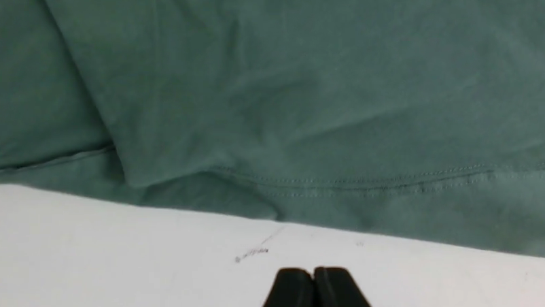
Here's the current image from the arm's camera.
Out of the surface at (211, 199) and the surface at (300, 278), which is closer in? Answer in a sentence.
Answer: It's the surface at (300, 278).
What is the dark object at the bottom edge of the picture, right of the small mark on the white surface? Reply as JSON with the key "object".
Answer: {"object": "gripper fingertips"}
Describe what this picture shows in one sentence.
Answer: A piece of green fabric with a stitched hem and some folds lies on a white surface, with the dark tips of a gripper at the bottom edge.
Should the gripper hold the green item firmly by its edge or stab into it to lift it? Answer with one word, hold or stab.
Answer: Hold
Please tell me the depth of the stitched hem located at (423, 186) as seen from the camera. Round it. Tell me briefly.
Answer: Maybe 12 inches.
